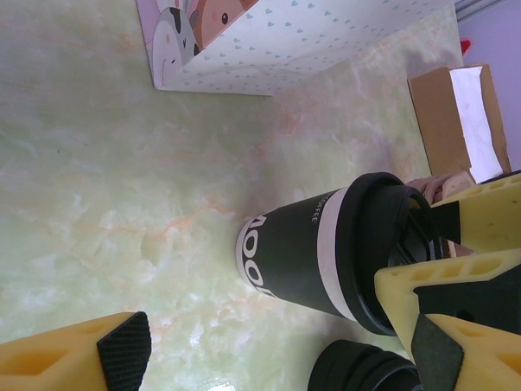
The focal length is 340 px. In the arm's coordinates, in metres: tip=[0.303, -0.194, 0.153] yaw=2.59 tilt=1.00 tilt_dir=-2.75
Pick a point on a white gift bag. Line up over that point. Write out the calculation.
White gift bag: pixel (285, 38)
Going straight down, the gripper lands at: (118, 293)
Gap right in the picture ≈ 0.042 m
Gap up in the picture ≈ 0.138 m
Picture right, in the arm's axes = (cos(yaw), sin(yaw)) = (cos(2.59), sin(2.59)) = (-0.852, 0.524)
Picture up, in the arm's axes = (-sin(yaw), cos(yaw)) = (-0.524, -0.852)
Move = gap right × picture right + gap up × picture up = 0.042 × (-0.852, 0.524) + 0.138 × (-0.524, -0.852) = (-0.108, -0.096) m
New position = tip + move = (0.303, -0.194) + (-0.108, -0.096) = (0.195, -0.290) m
Distance to move = √((-0.108)² + (-0.096)²) = 0.144 m
Lined up before moving (within 0.02 m)? 0.144 ≥ 0.02, so no
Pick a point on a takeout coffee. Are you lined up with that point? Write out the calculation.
Takeout coffee: pixel (302, 254)
Going straight down, the gripper lands at: (118, 293)
Gap right in the picture ≈ 0.070 m
Gap up in the picture ≈ 0.023 m
Picture right, in the arm's axes = (cos(yaw), sin(yaw)) = (cos(2.59), sin(2.59)) = (-0.852, 0.524)
Picture up, in the arm's axes = (-sin(yaw), cos(yaw)) = (-0.524, -0.852)
Move = gap right × picture right + gap up × picture up = 0.070 × (-0.852, 0.524) + 0.023 × (-0.524, -0.852) = (-0.072, 0.017) m
New position = tip + move = (0.303, -0.194) + (-0.072, 0.017) = (0.231, -0.177) m
Distance to move = √((-0.072)² + 0.017²) = 0.074 m
Lined up (within 0.02 m)? 0.074 ≥ 0.02, so no
